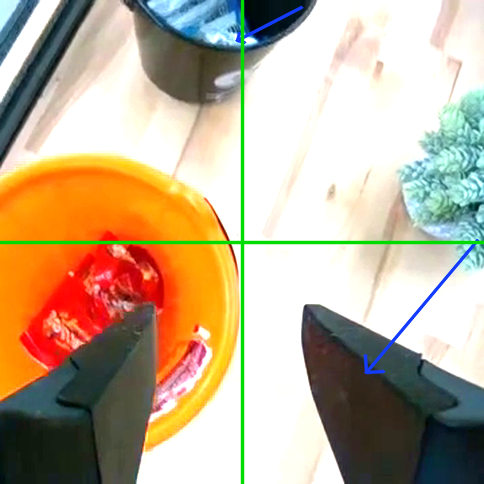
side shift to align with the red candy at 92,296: left 84 mm
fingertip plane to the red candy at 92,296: 190 mm
